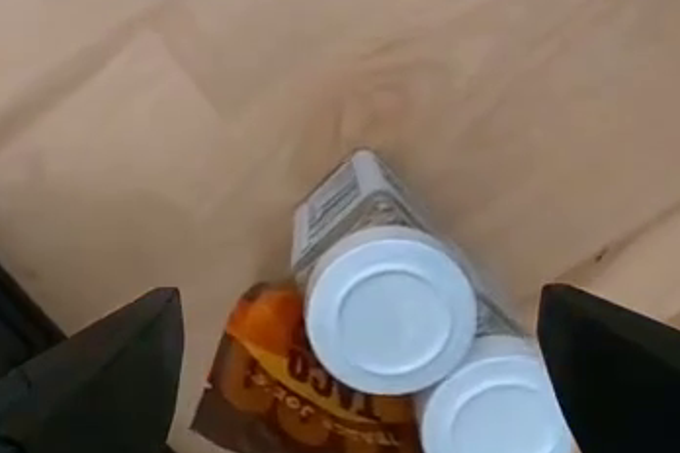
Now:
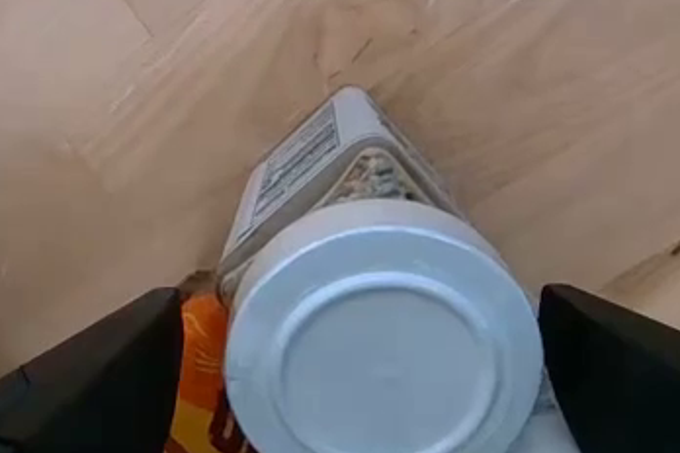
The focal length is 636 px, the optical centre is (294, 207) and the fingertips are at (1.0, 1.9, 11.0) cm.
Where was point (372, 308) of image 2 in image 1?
[382, 283]
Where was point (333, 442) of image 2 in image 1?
[367, 360]
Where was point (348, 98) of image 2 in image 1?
[363, 160]
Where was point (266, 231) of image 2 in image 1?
[320, 248]
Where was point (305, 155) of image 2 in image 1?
[338, 200]
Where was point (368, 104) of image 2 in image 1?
[376, 163]
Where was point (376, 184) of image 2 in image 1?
[383, 217]
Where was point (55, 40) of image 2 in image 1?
[156, 123]
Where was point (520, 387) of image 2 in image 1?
[466, 321]
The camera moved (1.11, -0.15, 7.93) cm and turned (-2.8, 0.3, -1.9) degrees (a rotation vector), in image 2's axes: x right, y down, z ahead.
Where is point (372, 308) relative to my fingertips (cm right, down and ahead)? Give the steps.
In image 1: (382, 283)
Lens distortion: small
Without the rotation = (382, 283) rotated by (2.8, -0.3, 1.9) degrees = (376, 254)
Disparity in y = 254 - 308 = -54 px
Pixels from centre = 254 - 207 = 47 px
Depth = (focal length × move down - pixels from centre × move ahead) / disparity = (636 × (-0.15) - 47 × 7.93) / (-54) = (-95.4 - 372.71) / (-54) = -468.11 / (-54) = 8.7 cm
Right of the camera = (x - centre x) × depth / focal length = (372 - 294) × 8.7 / 636 = 1.1 cm
Down from the camera = (y - centre y) × depth / focal length = (308 - 207) × 8.7 / 636 = 1.4 cm
From the fingertips = (right, down, depth) - fingertips = (1.1, 1.4, 8.7) - (1.0, 1.9, 11.0) = (0.1, -0.5, -2.3) cm
If I closed now, would that point be between the fingertips? maybe
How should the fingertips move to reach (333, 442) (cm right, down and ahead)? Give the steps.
In image 1: (367, 360)
Lens distortion: small
Without the rotation = (367, 360) rotated by (2.8, -0.3, 1.9) degrees = (358, 330)
Disparity in y = 330 - 442 = -112 px
Pixels from centre = 330 - 207 = 123 px
Depth = (focal length × move down - pixels from centre × move ahead) / disparity = (636 × (-0.15) - 123 × 7.93) / (-112) = (-95.4 - 975.39) / (-112) = -1070.79 / (-112) = 9.6 cm
Right of the camera = (x - centre x) × depth / focal length = (333 - 294) × 9.6 / 636 = 0.6 cm
Down from the camera = (y - centre y) × depth / focal length = (442 - 207) × 9.6 / 636 = 3.5 cm
From the fingertips = (right, down, depth) - fingertips = (0.6, 3.5, 9.6) - (1.0, 1.9, 11.0) = (-0.4, 1.6, -1.4) cm
If I closed now, would that point be between the fingertips? maybe
